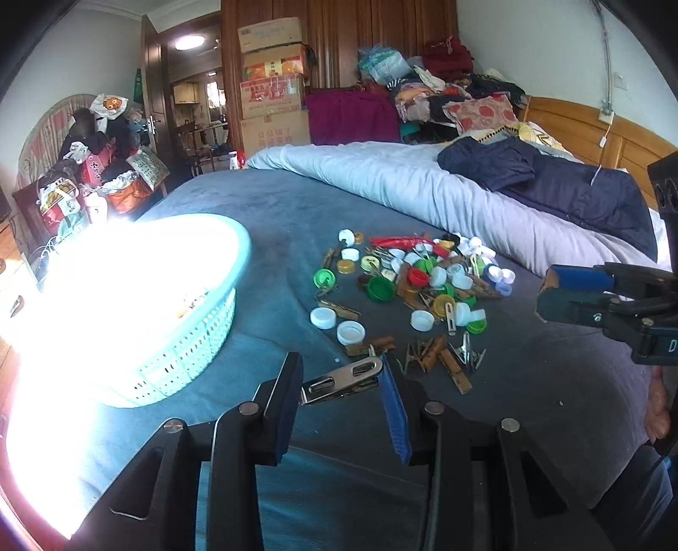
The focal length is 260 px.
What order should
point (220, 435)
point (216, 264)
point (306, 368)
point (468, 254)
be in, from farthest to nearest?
point (468, 254)
point (216, 264)
point (306, 368)
point (220, 435)

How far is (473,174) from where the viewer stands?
54.6cm

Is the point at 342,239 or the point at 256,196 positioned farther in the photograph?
the point at 256,196

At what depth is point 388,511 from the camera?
0.499 ft

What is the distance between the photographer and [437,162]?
840 mm

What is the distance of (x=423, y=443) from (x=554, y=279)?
158 millimetres

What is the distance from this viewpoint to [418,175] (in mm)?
576

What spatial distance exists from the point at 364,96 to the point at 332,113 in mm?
264

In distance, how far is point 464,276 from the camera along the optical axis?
36.5 cm

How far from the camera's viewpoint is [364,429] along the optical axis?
218 mm

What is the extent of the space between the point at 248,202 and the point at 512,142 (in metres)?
0.819

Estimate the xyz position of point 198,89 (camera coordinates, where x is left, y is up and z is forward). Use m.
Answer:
(2.584, 3.716, 3.170)

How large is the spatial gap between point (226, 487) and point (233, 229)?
0.318 meters

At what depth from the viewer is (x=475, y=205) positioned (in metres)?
0.465

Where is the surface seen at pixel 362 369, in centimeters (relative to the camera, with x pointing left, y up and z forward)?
(-1.1, -3.8, 12.1)

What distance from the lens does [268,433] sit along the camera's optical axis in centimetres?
7.0

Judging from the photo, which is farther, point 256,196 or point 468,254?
point 256,196
